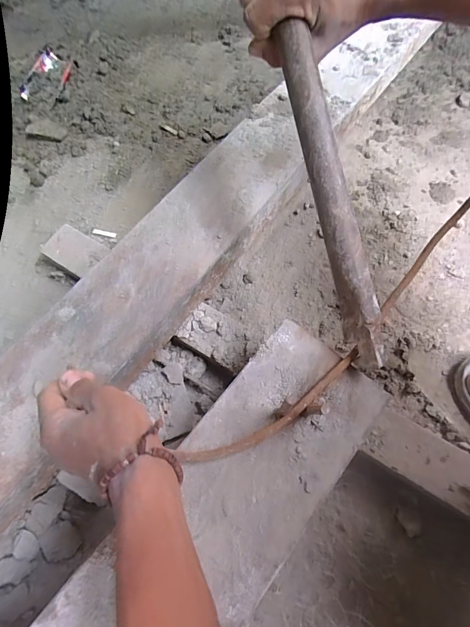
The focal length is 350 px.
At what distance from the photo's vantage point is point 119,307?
0.41m

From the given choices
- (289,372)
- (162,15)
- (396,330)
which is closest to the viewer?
(289,372)

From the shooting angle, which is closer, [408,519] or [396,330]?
[408,519]

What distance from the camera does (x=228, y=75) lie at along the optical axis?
2.339 ft

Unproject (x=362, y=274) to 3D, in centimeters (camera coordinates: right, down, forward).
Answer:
(10.6, -3.3, 28.8)

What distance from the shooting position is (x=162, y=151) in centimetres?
63.1

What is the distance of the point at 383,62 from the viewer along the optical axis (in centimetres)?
55.4

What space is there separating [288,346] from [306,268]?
237 mm

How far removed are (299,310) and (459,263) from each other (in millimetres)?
259

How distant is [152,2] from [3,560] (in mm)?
982

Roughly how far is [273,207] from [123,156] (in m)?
0.32

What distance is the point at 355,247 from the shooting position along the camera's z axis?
288mm

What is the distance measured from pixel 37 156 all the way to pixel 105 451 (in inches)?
24.21

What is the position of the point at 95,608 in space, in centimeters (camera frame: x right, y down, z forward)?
(-10.5, 22.1, 26.0)

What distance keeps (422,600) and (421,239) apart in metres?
0.47

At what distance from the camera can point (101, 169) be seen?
62.4 centimetres

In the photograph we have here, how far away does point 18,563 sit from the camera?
15.23 inches

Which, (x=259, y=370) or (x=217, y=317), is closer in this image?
(x=259, y=370)

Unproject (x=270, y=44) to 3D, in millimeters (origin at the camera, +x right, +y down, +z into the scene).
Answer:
(32, -242, 312)

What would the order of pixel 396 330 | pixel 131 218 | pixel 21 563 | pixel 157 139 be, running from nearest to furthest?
pixel 21 563 → pixel 396 330 → pixel 131 218 → pixel 157 139

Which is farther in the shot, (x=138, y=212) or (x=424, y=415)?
(x=138, y=212)

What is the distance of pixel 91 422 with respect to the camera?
25.4 cm

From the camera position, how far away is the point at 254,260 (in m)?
0.54
